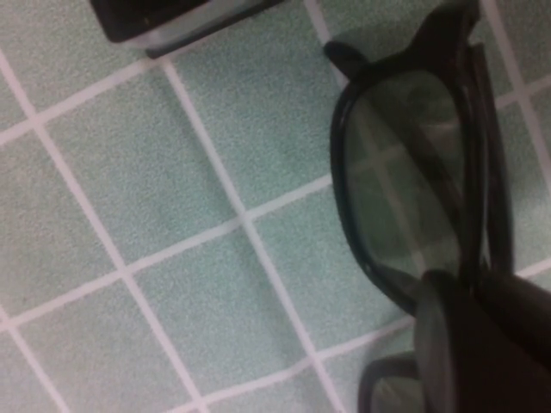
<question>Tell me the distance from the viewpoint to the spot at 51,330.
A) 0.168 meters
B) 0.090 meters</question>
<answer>A)</answer>
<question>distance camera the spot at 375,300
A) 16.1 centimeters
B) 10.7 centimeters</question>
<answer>A)</answer>
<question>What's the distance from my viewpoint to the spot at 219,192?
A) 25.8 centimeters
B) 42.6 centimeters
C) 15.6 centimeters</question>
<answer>C)</answer>
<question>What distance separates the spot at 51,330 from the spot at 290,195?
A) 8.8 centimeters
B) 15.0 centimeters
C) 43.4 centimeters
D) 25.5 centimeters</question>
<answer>A)</answer>
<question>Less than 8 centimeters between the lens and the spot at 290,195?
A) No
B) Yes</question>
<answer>A)</answer>
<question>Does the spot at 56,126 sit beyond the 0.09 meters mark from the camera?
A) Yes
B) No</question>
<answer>A)</answer>
